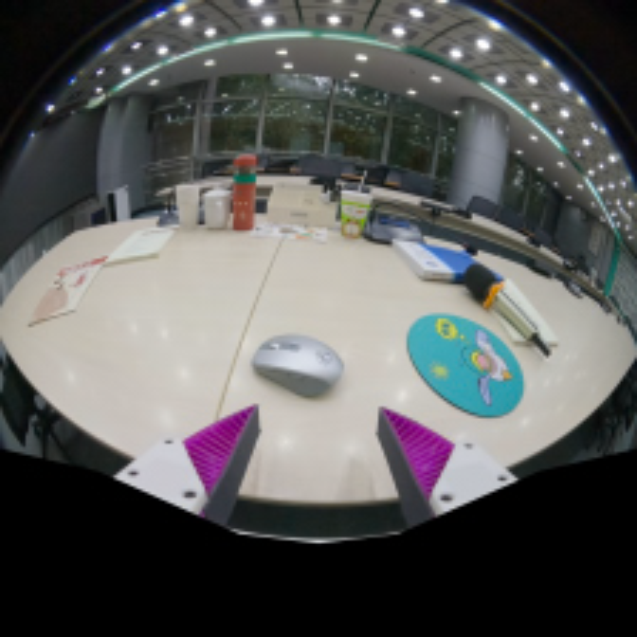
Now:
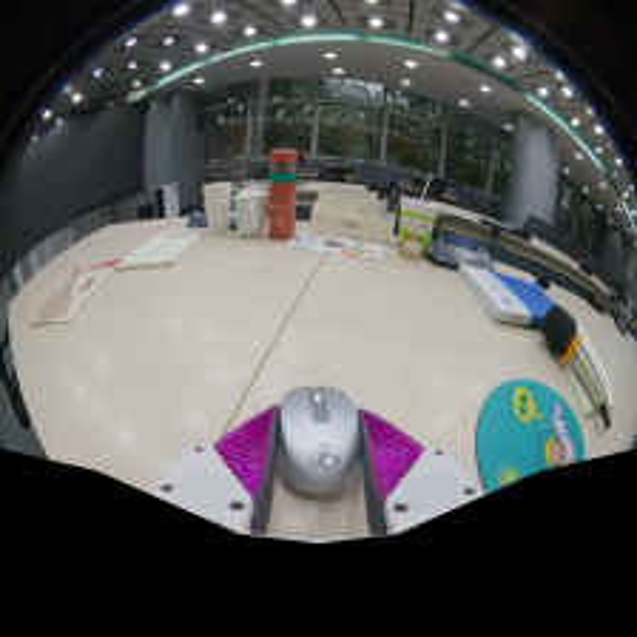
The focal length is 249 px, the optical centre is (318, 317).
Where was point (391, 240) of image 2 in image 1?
[334, 225]
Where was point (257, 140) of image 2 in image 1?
[203, 137]
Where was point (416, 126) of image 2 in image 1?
[362, 115]
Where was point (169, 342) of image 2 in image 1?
[178, 308]
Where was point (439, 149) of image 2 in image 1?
[383, 136]
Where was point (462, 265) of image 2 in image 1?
[395, 241]
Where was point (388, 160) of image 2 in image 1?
[331, 150]
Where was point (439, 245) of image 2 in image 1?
[375, 226]
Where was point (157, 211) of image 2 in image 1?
[110, 216]
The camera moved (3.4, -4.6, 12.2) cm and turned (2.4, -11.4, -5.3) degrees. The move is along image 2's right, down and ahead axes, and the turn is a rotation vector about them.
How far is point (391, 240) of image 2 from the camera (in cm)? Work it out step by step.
In image 1: (334, 225)
Lens distortion: small
Corrected for the turn = (334, 225) rotated by (-2.4, 11.4, 5.3) degrees = (393, 238)
Shift in x = 393 − 391 = 2 px, too small to triangulate
Depth by eye ≈ 61.5 cm
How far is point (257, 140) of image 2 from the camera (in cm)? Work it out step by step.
In image 1: (203, 137)
Lens distortion: too large to triangulate
Depth by eye ≈ 412.1 cm
